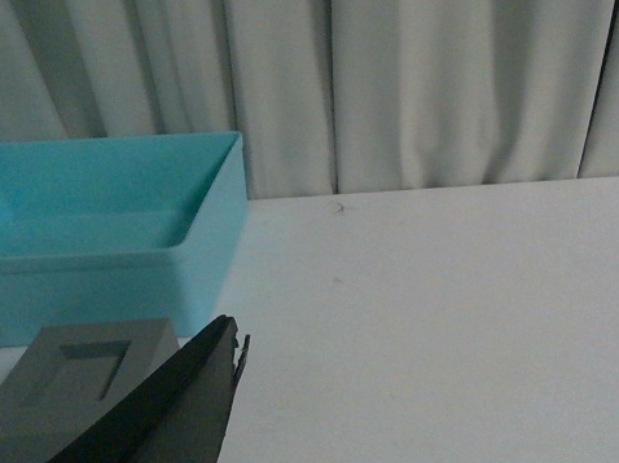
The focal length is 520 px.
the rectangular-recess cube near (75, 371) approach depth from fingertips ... 166 millimetres
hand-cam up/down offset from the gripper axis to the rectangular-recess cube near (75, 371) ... down: 202 millimetres
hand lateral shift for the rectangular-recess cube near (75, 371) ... left: 217 millimetres
